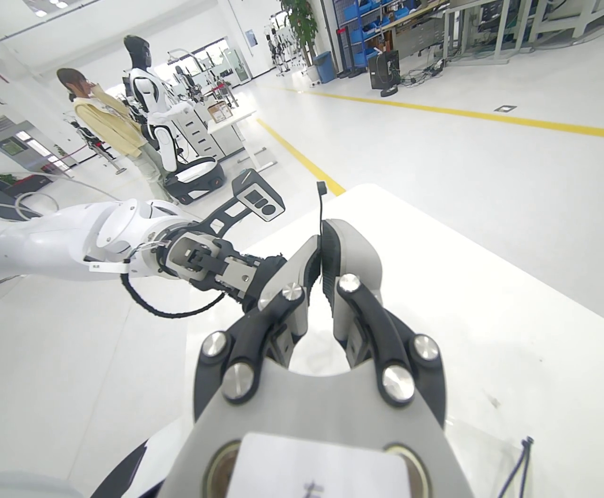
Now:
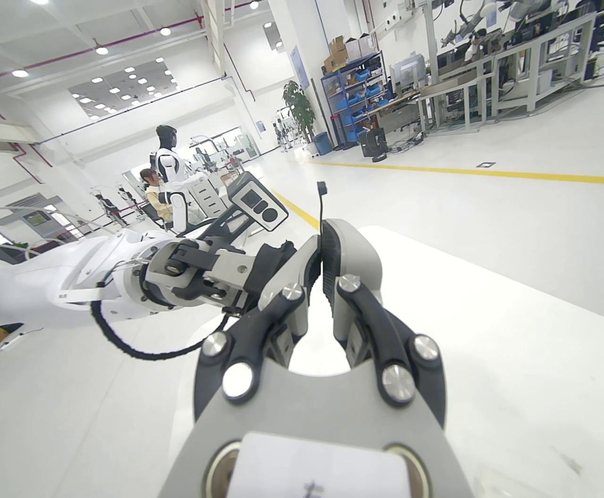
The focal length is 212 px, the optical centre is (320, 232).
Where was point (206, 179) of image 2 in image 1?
[192, 111]
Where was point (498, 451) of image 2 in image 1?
hidden
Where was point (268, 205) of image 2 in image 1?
moved
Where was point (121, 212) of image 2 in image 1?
[103, 144]
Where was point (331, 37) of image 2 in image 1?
out of view
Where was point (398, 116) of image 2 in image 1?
[419, 34]
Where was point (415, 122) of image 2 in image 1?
[437, 45]
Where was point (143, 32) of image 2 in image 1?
out of view
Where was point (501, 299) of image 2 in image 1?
[475, 270]
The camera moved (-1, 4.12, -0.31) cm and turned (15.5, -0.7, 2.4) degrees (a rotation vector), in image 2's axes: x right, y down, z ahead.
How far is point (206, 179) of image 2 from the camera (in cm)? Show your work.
Match in image 1: (192, 111)
Lens distortion: small
Corrected for the turn = (192, 111) rotated by (-15.5, 0.7, -2.4) degrees = (205, 183)
Shift in y = 183 - 179 = 4 px, too small to triangulate
Estimated depth ≈ 284.6 cm
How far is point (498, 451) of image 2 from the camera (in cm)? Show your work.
Match in image 1: hidden, so can't triangulate
Estimated depth ≈ 20.9 cm
